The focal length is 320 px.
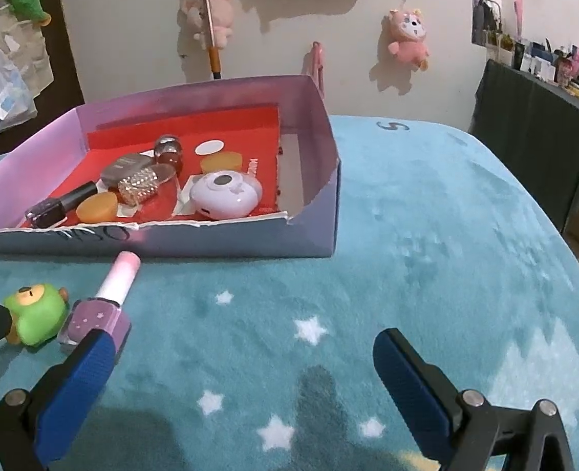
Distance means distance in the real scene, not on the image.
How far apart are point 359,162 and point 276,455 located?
261 millimetres

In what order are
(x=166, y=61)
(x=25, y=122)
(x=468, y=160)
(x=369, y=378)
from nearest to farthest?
(x=369, y=378)
(x=468, y=160)
(x=25, y=122)
(x=166, y=61)

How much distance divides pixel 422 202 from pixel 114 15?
4.485 ft

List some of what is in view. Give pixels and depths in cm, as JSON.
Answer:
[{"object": "box", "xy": [324, 214], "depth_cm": 17.4}]

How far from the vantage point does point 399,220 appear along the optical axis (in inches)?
8.95

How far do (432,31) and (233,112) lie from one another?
1.15 metres

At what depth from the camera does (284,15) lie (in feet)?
3.20

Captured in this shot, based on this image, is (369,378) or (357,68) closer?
(369,378)

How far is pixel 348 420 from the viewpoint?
0.397 feet

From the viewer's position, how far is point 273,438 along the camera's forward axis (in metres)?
0.12

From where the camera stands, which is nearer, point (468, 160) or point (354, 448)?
point (354, 448)

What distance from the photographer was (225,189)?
8.45 inches

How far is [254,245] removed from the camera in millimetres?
187

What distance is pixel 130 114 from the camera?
33.5 cm

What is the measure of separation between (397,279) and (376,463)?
108 millimetres

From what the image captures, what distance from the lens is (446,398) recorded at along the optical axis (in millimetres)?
69

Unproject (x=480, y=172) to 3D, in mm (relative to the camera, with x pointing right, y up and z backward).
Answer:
(210, 67, -290)

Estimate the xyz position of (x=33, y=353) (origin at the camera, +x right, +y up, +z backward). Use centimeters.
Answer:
(-15.4, -7.4, -13.4)
